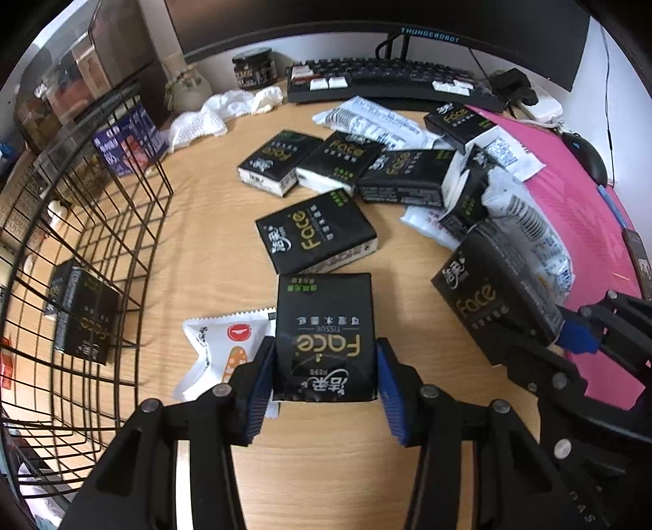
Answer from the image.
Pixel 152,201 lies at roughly 198mm from the camera.
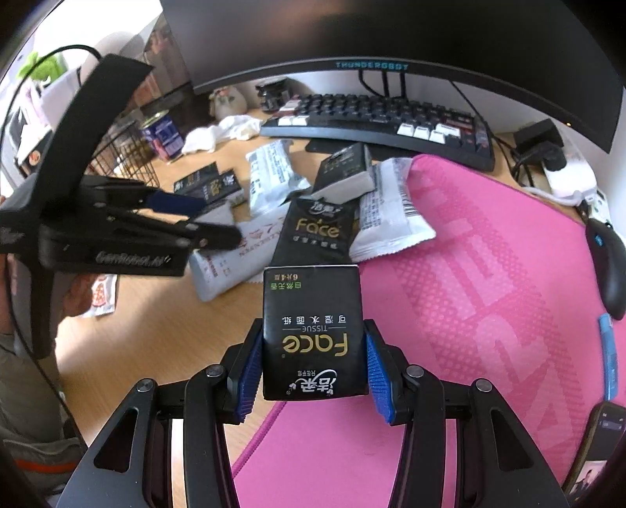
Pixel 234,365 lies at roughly 78mm from the camera.
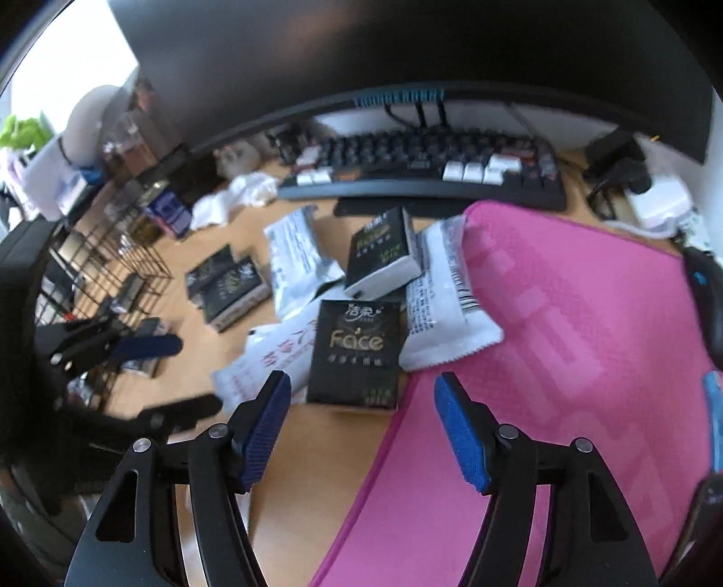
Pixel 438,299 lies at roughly 137mm from the camera.
